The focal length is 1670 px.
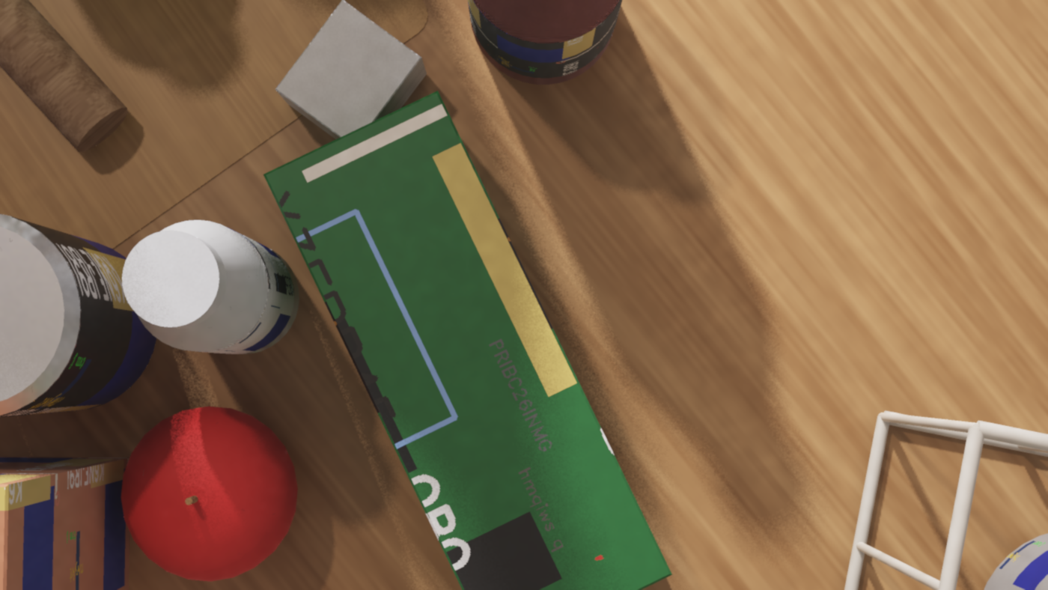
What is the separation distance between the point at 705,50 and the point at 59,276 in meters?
0.268

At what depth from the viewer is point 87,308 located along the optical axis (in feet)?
1.771

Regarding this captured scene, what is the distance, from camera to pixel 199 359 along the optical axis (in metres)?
0.649

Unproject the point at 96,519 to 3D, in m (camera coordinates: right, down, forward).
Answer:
(-0.152, 0.080, 0.594)

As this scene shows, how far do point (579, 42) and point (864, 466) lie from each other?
0.663 ft

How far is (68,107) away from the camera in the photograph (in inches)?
24.71

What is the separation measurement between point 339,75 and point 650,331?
155 mm

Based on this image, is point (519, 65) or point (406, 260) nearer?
point (406, 260)

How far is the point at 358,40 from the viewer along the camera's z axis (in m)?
0.620

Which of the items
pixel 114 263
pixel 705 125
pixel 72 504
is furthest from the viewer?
pixel 705 125

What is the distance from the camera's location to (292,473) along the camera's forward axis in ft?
2.015

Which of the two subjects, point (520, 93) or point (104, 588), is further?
point (520, 93)

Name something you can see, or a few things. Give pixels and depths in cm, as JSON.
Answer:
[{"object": "bottle", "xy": [210, 289], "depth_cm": 51.6}]

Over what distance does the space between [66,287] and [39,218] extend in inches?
5.21

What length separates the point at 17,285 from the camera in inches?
20.78

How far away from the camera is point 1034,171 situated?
0.653 meters

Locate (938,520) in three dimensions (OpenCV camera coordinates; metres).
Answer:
(0.160, 0.087, 0.647)

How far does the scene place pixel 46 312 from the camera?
52.7 centimetres
